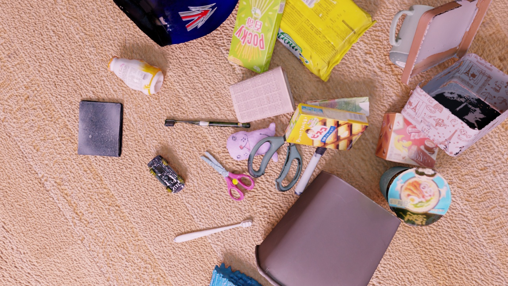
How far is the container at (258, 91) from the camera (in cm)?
73.0
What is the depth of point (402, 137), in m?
0.686
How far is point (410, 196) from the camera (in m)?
0.656
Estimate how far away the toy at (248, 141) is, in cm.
76.5
